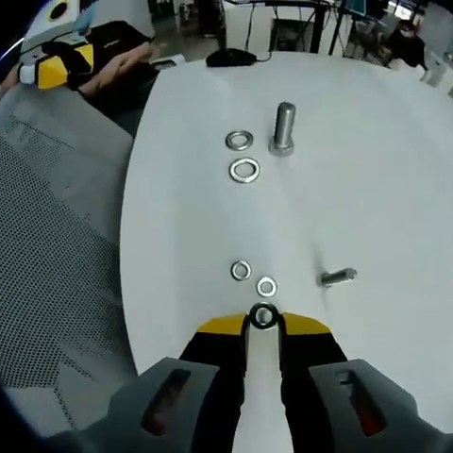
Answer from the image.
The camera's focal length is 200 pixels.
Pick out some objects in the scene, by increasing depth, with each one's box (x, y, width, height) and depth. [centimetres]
1. silver metal bolt: [320, 268, 37, 19], 17.2 cm
2. silver metal washer: [256, 277, 21, 21], 18.6 cm
3. silver metal bolt: [269, 102, 27, 55], 22.6 cm
4. silver metal washer: [226, 130, 28, 21], 24.5 cm
5. black computer mouse: [206, 48, 51, 19], 31.9 cm

